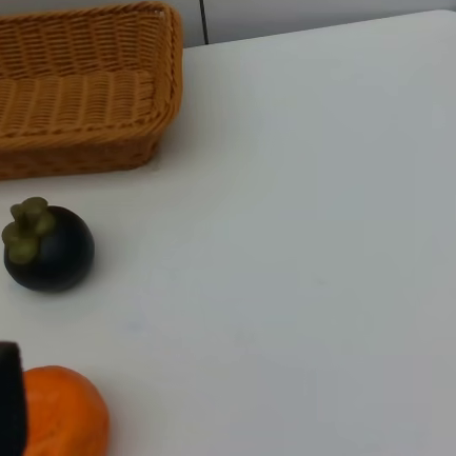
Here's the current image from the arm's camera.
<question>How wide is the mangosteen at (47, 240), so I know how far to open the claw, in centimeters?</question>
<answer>6.5 cm.</answer>
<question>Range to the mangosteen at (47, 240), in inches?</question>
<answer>17.4 in.</answer>
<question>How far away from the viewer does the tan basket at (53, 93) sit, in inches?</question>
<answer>25.3 in.</answer>
